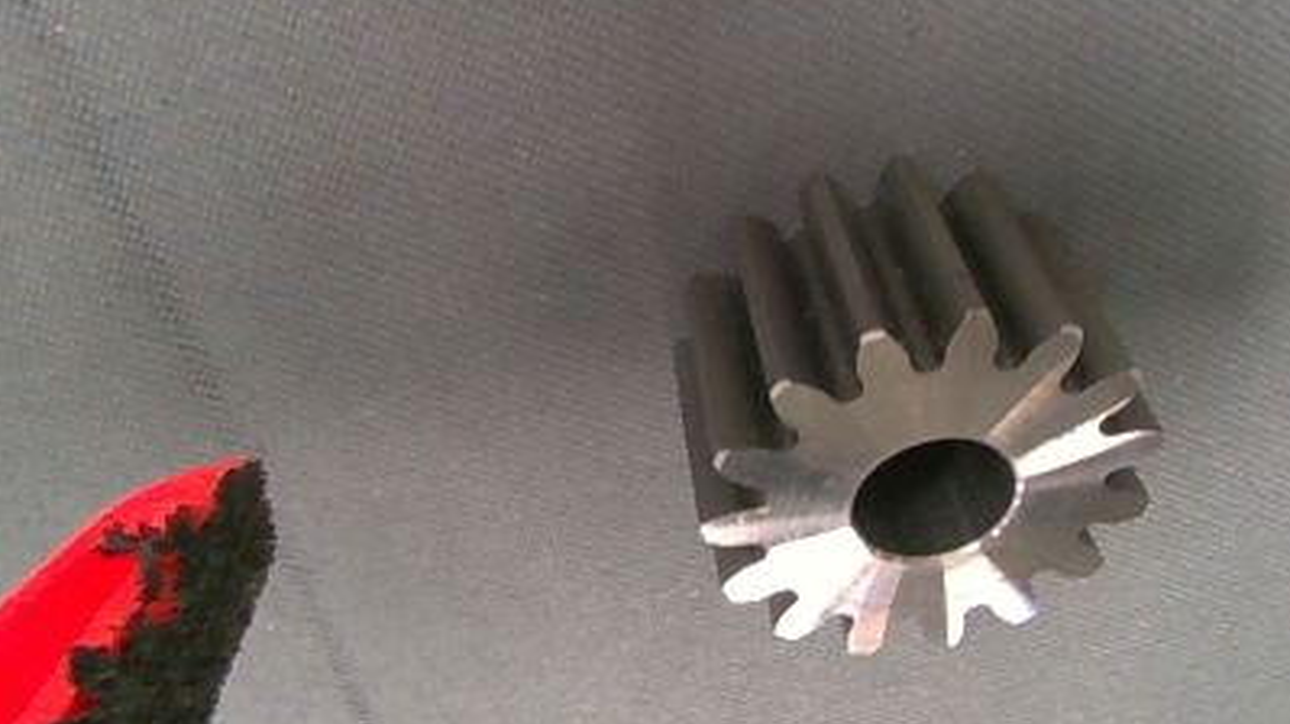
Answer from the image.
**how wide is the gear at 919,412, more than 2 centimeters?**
yes

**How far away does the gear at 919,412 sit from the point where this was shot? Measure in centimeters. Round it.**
11 centimeters

